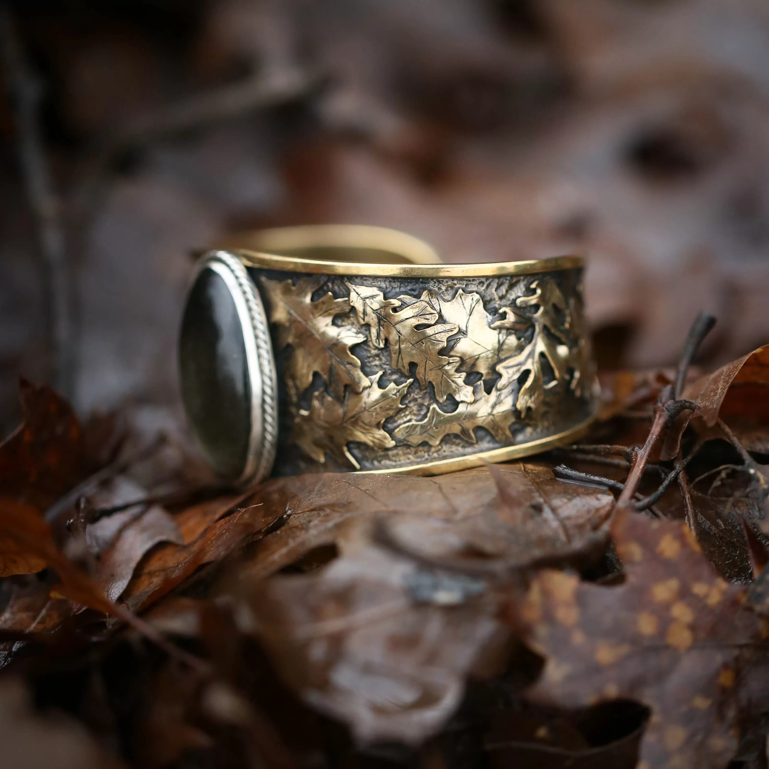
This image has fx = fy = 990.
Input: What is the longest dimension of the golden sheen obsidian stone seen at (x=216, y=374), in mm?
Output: about 32 millimetres
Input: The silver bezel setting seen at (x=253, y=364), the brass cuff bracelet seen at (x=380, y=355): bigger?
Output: the brass cuff bracelet
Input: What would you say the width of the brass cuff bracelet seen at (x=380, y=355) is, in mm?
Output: about 36 millimetres
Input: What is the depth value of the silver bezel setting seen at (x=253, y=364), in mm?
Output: about 146 millimetres
